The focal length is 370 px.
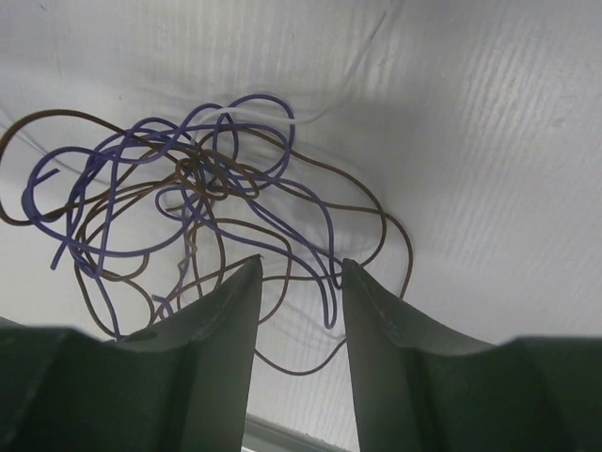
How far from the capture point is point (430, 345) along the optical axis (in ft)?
0.23

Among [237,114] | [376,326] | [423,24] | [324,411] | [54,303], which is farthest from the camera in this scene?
[54,303]

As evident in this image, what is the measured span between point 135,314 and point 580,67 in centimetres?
25.6

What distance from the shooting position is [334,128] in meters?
0.15

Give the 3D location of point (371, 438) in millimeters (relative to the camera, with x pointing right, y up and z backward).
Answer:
(18, -53, -93)

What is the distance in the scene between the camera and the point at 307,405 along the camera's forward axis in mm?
230

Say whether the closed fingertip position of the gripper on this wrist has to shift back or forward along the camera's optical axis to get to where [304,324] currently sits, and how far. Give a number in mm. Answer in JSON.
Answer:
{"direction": "forward", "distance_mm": 52}

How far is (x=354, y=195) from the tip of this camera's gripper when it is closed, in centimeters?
4.3

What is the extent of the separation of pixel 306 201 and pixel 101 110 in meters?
0.11

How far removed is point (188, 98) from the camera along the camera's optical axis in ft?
0.54

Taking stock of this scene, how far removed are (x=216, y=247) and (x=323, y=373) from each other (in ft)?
0.32

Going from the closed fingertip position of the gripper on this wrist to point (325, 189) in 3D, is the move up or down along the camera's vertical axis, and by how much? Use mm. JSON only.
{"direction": "up", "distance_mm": 36}

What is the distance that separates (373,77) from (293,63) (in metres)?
0.03

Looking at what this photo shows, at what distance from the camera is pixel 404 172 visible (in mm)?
152

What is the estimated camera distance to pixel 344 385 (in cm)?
21.4

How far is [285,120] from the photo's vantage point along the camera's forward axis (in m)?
0.16

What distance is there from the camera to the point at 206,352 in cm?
7.0

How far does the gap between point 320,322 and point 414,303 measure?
0.168 ft

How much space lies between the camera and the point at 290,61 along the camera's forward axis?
0.14m

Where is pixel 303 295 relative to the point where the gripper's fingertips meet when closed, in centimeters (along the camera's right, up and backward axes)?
(0.2, -1.6, -4.3)

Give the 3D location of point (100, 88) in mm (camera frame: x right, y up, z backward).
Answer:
(-96, 68, -173)

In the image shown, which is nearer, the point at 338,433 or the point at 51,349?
the point at 51,349

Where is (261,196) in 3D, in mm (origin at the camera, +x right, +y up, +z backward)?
(-20, 16, -174)

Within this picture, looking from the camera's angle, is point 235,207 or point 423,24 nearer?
point 423,24

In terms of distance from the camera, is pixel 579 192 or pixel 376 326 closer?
pixel 376 326

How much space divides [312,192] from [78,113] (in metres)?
0.12

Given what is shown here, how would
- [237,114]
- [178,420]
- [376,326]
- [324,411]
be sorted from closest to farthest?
[178,420]
[376,326]
[237,114]
[324,411]
